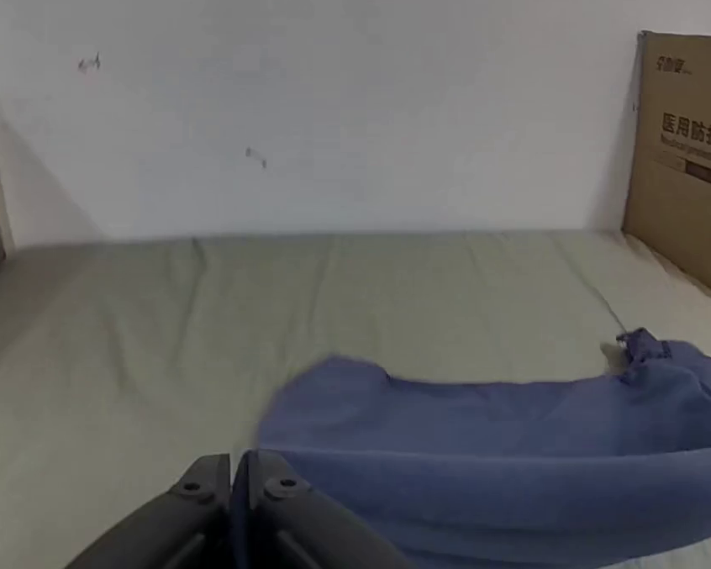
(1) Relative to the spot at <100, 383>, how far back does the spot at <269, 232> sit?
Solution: 20.1 inches
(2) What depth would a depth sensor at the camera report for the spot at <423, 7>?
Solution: 34.3 inches
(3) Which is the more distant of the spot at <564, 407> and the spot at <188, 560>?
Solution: The spot at <564, 407>
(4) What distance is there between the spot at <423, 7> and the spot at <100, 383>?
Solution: 35.2 inches
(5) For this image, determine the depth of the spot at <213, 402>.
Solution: 19.6 inches
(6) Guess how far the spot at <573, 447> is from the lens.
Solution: 18.1 inches
